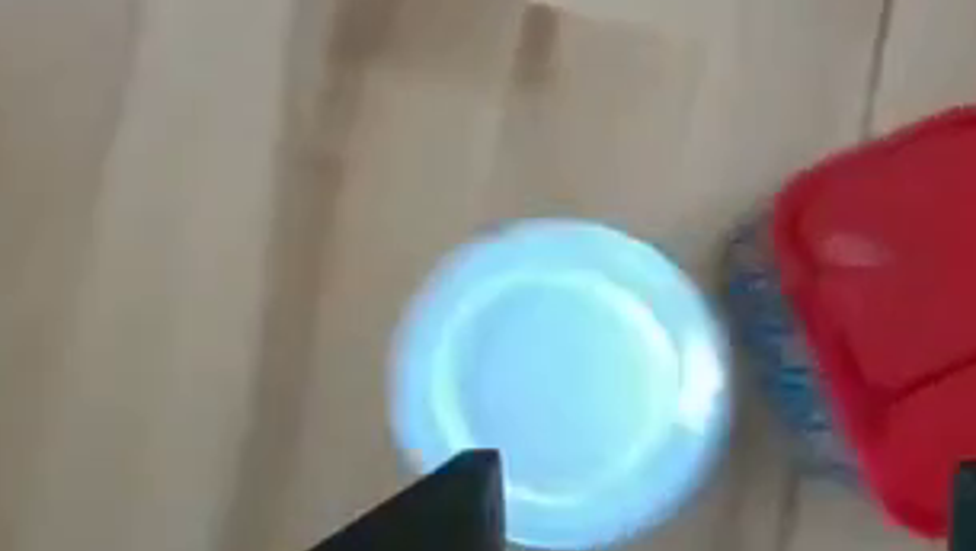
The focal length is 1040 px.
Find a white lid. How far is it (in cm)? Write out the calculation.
Position in the image: (558, 344)
Opposite edges: (434, 277), (698, 485)
Size in the image = √((698 − 434)² + (485 − 277)²) = 336 px
Actual size ≈ 4.5 cm
Depth = focal length × actual size / size in the image = 1040 × 4.5 / 336 = 13.9 cm
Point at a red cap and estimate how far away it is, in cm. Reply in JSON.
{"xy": [929, 270], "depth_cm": 17.0}
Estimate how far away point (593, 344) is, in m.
0.140
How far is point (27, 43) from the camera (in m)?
0.243
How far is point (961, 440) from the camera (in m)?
0.169
